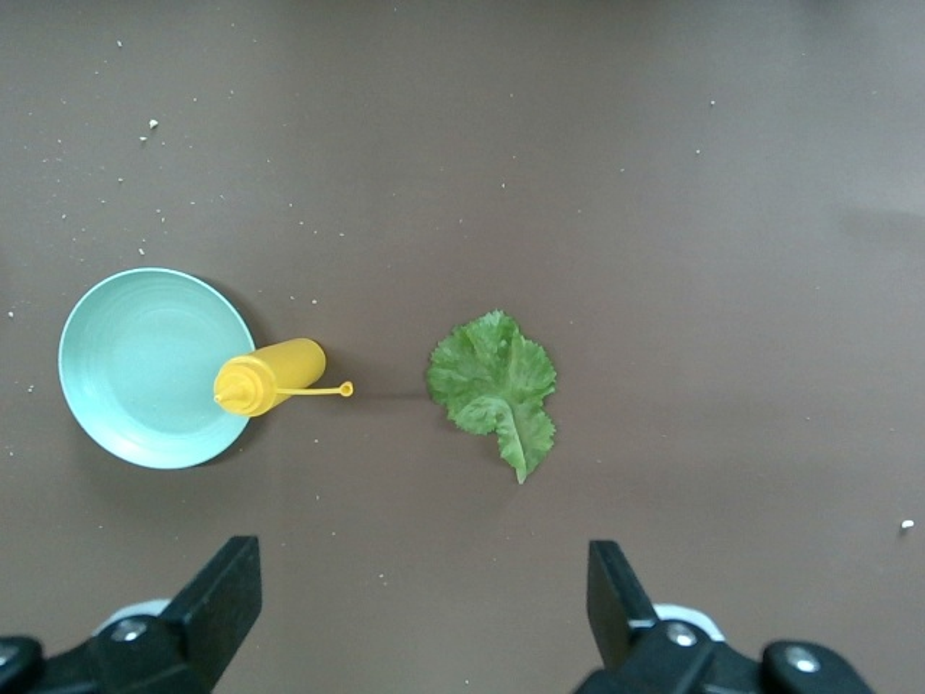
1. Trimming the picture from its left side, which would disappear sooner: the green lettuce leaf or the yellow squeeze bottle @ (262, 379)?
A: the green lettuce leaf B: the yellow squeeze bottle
B: the yellow squeeze bottle
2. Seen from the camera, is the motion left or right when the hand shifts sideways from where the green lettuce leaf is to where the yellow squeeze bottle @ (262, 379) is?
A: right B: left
B: left
